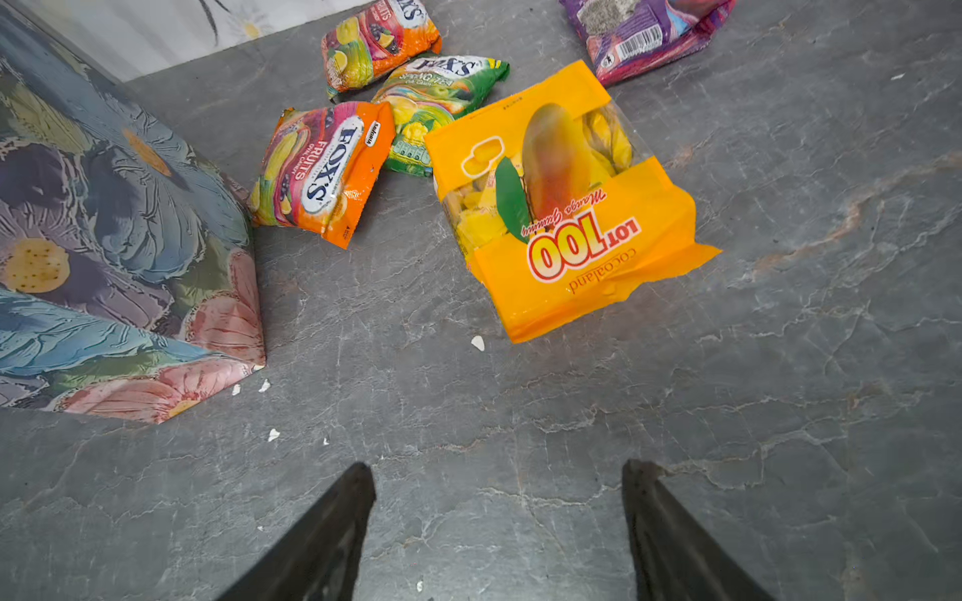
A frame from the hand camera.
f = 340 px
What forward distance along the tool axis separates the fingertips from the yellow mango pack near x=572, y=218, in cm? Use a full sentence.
The approach depth from the fingertips to the yellow mango pack near x=572, y=218 is about 14.4 cm.
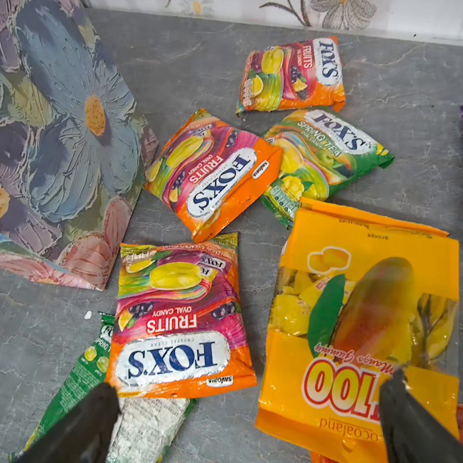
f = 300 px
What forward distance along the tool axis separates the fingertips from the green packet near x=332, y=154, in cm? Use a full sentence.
The approach depth from the fingertips to the green packet near x=332, y=154 is about 27.1 cm.
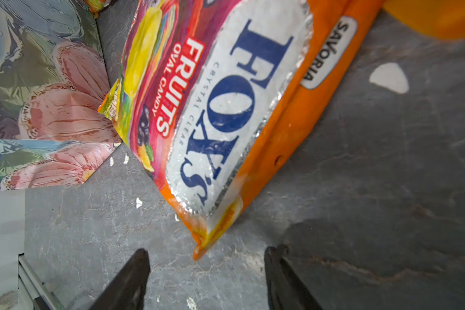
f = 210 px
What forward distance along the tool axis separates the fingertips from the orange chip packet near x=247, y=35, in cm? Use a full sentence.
The approach depth from the fingertips to the orange chip packet near x=247, y=35 is about 2.6 cm.
